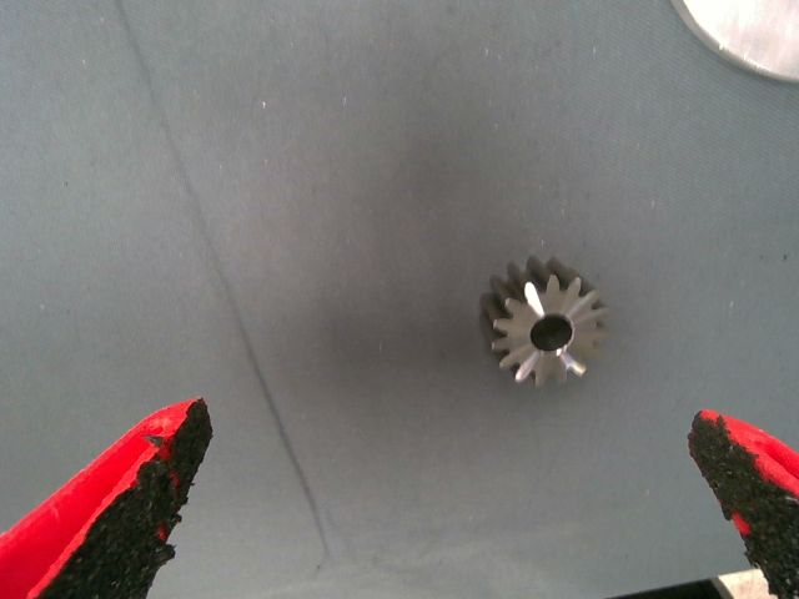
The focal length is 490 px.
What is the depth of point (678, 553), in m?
0.26
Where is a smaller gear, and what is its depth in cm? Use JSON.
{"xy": [542, 315], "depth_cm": 16.9}
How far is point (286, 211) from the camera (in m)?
0.18
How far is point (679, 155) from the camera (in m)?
0.18
